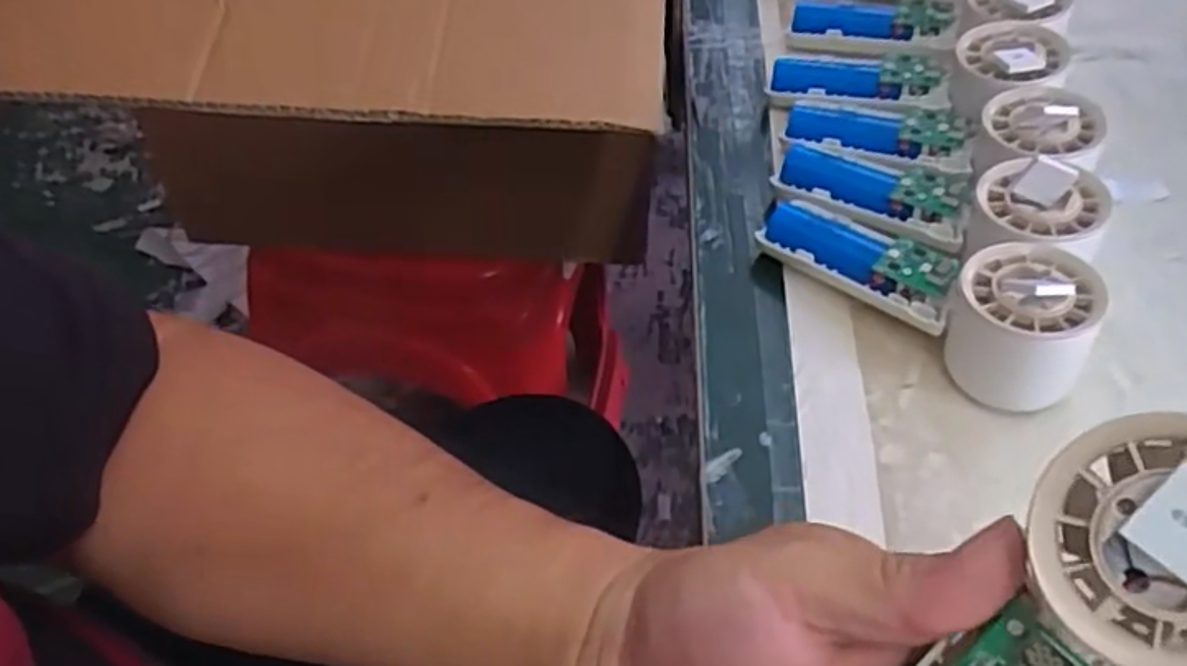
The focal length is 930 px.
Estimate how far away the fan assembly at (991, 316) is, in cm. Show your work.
Edge pixels: (765, 224), (1088, 353)
True size ≈ 16.1 cm
Size in the image = √((1088 - 765)² + (353 - 224)²) = 348 px
Depth = focal length × true size / size in the image = 930 × 16.1 / 348 = 43.0 cm
